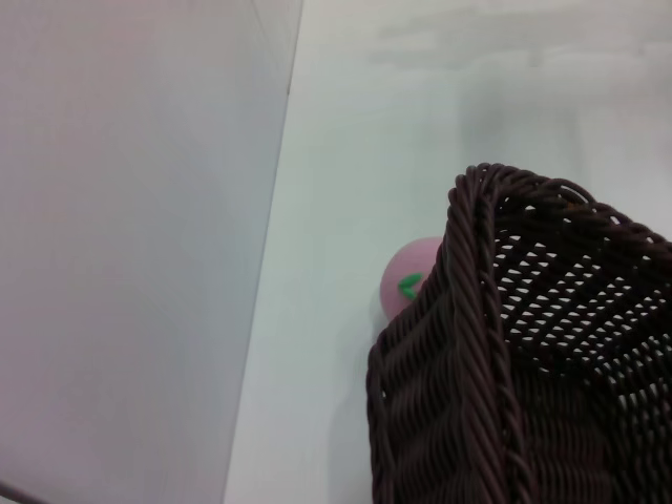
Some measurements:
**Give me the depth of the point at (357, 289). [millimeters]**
Estimated at 429 millimeters.

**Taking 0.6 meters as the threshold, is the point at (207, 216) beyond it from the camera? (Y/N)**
N

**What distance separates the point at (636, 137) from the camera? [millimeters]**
Close to 452 millimeters.

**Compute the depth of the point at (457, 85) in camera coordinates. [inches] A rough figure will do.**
It's roughly 20 inches from the lens.

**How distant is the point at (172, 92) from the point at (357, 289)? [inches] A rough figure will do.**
Approximately 7 inches.

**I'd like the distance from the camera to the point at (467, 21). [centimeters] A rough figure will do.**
Around 54 centimeters.

